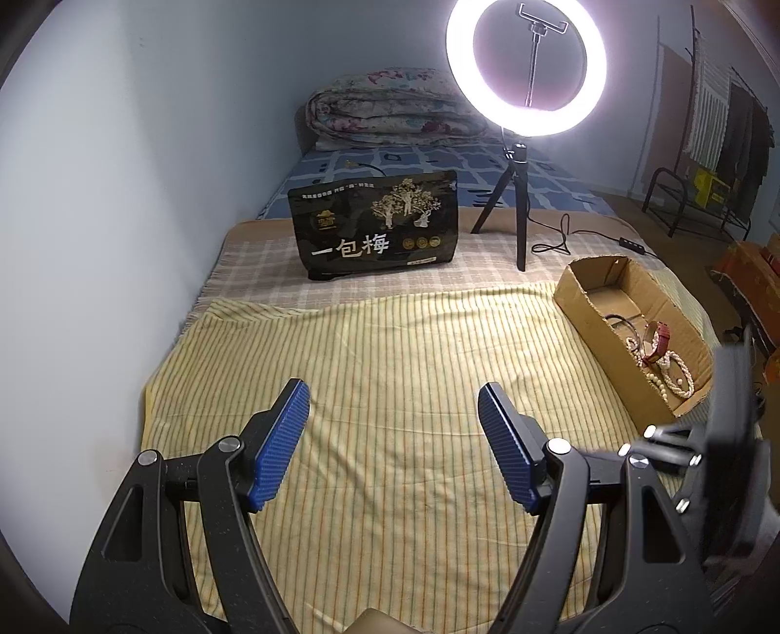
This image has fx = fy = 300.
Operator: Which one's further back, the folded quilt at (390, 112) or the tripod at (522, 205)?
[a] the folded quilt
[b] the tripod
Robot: a
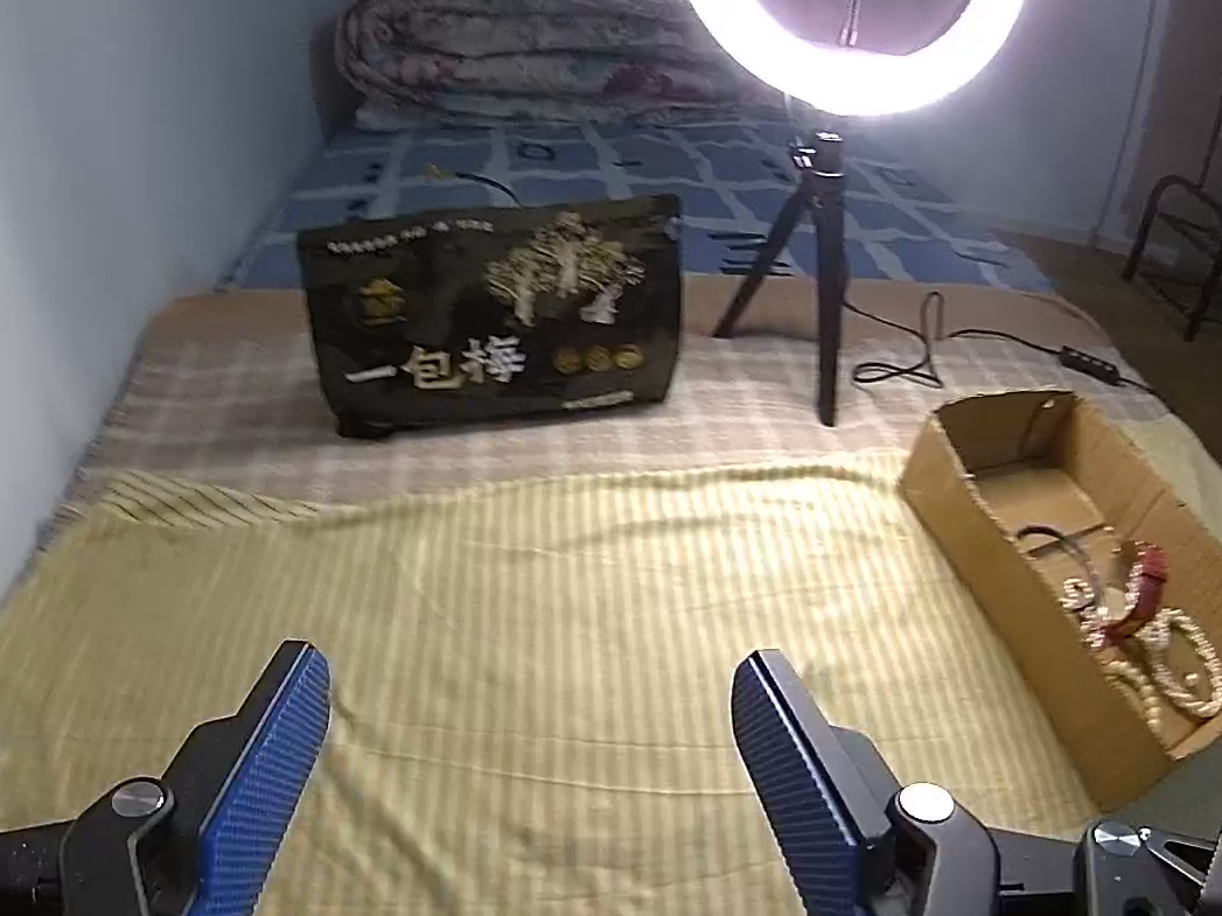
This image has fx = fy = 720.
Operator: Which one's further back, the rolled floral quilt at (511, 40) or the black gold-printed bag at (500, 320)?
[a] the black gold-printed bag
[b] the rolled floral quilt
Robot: b
